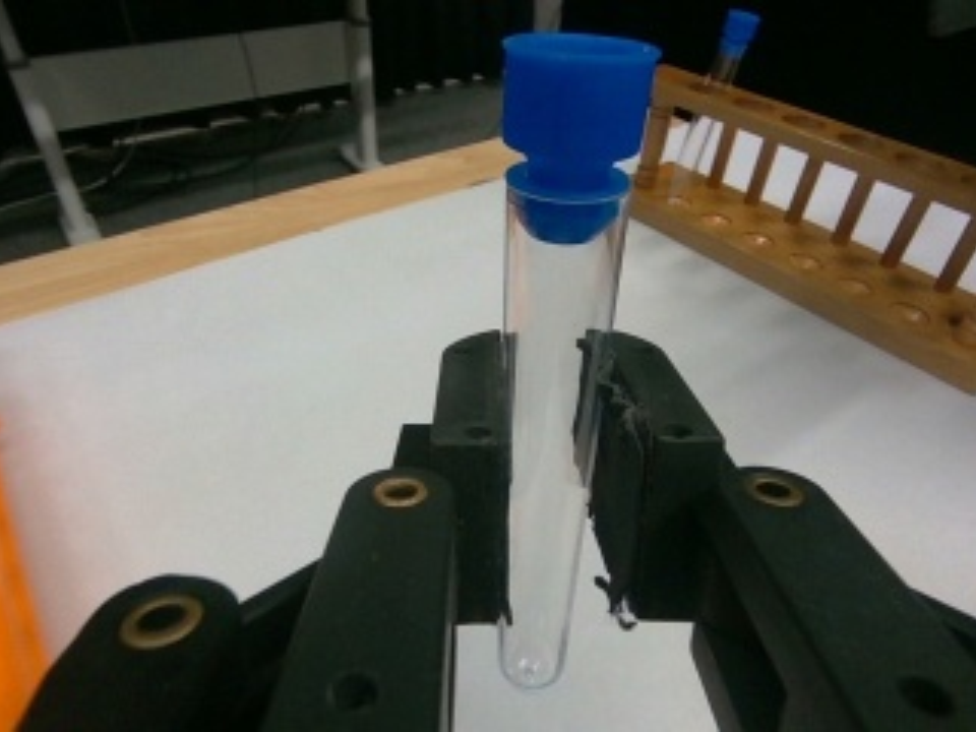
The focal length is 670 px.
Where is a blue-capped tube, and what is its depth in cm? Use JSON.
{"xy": [577, 77], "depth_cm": 6.0}
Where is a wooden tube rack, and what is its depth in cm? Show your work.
Pixel: (950, 327)
Opposite edges: (827, 319), (887, 139)
Size in pixels = √((887 - 827)² + (319 - 139)²) = 190 px
True size ≈ 9.2 cm
Depth = focal length · true size / size in pixels = 670 · 9.2 / 190 = 32.4 cm
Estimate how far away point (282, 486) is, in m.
0.253
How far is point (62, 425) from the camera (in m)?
0.271
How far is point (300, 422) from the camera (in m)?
0.280
